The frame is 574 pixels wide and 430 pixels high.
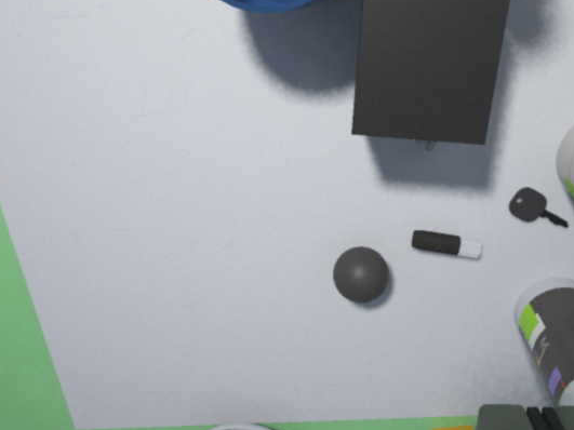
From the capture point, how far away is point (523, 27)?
1.055 feet

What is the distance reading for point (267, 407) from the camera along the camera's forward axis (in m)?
0.460

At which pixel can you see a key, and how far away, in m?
(533,207), 0.361 m

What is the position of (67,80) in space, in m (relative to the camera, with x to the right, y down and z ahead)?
(-0.148, -0.091, 0.375)

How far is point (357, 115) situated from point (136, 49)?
17.5 centimetres

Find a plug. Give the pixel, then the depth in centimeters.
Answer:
(445, 243), 36.9 centimeters

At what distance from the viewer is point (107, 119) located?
38.2 centimetres

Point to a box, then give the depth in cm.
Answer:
(428, 54), 24.9 cm

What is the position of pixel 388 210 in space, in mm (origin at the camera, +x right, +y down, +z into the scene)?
(73, -3, 379)

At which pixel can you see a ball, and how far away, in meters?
[361,274], 0.359 meters

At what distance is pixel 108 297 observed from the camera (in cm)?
43.8

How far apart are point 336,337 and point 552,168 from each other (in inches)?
8.03

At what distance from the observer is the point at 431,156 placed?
360 millimetres

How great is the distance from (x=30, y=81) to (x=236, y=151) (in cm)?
14.6

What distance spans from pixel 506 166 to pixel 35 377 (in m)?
0.422

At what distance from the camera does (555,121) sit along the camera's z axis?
340 mm

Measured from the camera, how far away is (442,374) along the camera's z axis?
425 millimetres

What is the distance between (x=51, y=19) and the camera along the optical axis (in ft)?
1.184
